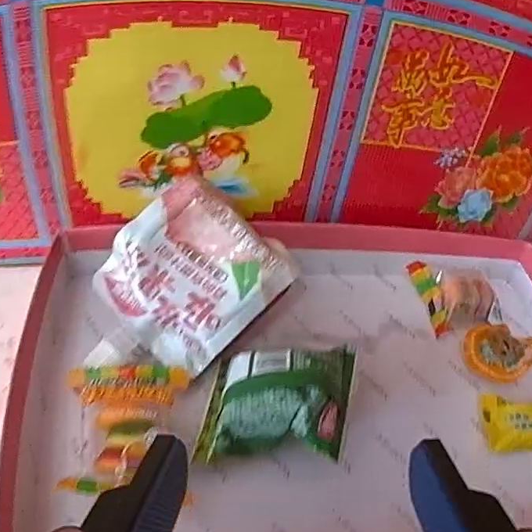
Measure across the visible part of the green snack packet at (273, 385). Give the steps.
Physical size ≈ 3.7 cm
Endpoints: (273, 351), (275, 446)
Size in pixels = √((275 − 273)² + (446 − 351)²) = 95 px
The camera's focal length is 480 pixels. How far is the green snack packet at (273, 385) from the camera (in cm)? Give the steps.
Depth = focal length × physical size / size in pixels = 480 × 3.7 / 95 = 18.7 cm
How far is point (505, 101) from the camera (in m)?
0.21
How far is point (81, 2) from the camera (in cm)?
14.7
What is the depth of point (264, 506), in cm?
18.3
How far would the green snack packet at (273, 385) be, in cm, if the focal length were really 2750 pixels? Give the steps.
Depth = focal length × physical size / size in pixels = 2750 × 3.7 / 95 = 107.1 cm
